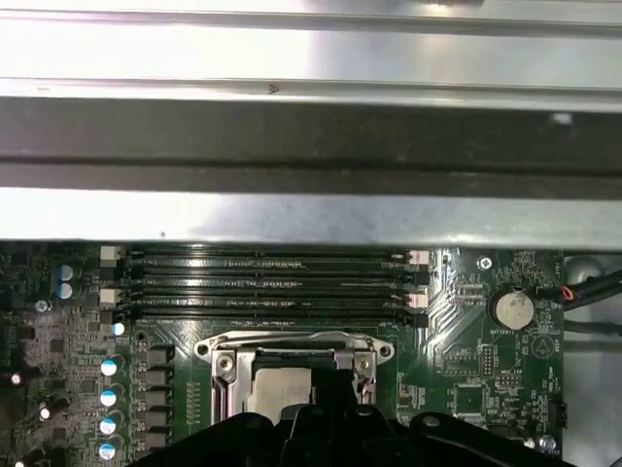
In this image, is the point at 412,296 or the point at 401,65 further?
the point at 401,65

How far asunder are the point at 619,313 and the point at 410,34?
0.672 feet

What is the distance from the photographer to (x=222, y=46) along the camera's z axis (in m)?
0.228

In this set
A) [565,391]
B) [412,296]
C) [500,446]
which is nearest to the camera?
[500,446]

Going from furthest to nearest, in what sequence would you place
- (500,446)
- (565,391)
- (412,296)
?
1. (565,391)
2. (412,296)
3. (500,446)

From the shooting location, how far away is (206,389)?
197 mm

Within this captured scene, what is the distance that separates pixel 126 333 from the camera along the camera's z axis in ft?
0.643

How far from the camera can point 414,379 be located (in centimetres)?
20.0

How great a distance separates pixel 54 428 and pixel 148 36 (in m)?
0.221

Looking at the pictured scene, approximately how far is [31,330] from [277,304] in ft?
0.414

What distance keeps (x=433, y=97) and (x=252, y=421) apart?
0.204 m

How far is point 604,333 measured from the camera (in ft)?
0.717

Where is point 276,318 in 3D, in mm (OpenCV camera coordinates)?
(-16, 41, 197)

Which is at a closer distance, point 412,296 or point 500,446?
point 500,446

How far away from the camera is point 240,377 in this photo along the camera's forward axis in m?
0.191

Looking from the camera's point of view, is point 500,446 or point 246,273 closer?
point 500,446

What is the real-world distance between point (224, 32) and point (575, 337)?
271 mm

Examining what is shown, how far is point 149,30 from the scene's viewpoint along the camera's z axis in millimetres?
225

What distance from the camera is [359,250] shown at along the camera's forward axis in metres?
0.197

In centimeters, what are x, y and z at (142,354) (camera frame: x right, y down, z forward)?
(-8.5, 6.0, 19.6)

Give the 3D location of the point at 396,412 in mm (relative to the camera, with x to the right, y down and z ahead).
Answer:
(45, 90, 199)

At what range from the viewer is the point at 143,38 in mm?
225

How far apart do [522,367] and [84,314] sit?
0.230 m
